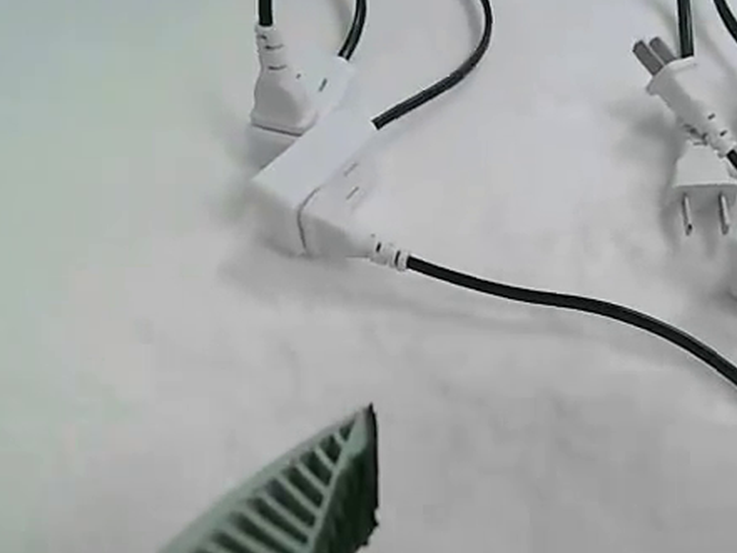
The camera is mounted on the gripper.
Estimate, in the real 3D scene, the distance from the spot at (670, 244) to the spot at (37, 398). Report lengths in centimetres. 22.4 cm.
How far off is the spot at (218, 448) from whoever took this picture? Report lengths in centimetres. 24.3 cm.
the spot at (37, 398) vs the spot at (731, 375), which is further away The spot at (37, 398).
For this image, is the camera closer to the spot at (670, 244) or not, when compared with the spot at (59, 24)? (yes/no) Yes.
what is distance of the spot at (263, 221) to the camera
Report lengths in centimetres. 28.8 cm.
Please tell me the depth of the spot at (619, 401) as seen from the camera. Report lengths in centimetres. 23.1 cm.
